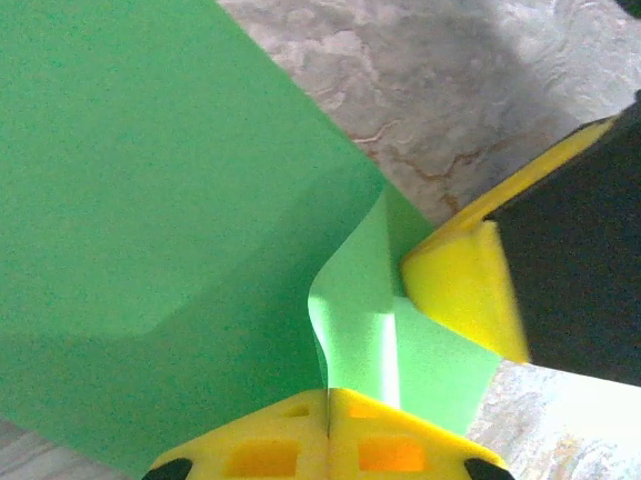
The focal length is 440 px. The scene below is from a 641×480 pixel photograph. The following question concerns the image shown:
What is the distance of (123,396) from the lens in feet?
0.314

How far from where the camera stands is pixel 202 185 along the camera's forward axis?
0.105m

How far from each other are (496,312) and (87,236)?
0.303ft

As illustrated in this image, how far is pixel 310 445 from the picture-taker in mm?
67

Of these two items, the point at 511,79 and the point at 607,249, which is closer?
the point at 607,249

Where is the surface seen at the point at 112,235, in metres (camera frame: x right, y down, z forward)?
(-0.046, -0.001, 0.096)

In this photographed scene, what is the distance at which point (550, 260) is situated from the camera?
91 mm

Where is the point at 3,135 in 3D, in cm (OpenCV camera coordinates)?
(-6.3, -2.1, 8.7)

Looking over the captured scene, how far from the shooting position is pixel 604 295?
0.088 meters

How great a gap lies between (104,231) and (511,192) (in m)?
0.096

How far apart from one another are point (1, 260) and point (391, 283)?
0.093 m

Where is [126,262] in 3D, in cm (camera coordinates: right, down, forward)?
(-4.3, 0.5, 9.7)

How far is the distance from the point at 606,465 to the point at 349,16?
203 millimetres

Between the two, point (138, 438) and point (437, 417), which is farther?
point (437, 417)

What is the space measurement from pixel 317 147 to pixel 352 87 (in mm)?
21

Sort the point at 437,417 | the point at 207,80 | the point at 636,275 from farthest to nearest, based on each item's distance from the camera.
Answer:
the point at 437,417 → the point at 207,80 → the point at 636,275

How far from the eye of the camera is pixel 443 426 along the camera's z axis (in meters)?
0.137

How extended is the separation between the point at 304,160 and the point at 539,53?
107mm

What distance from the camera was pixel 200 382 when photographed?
10.4 centimetres

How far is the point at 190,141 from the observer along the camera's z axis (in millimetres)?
104

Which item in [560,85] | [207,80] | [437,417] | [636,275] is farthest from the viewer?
[560,85]

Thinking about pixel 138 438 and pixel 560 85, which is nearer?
pixel 138 438

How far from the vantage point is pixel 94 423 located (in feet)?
0.305
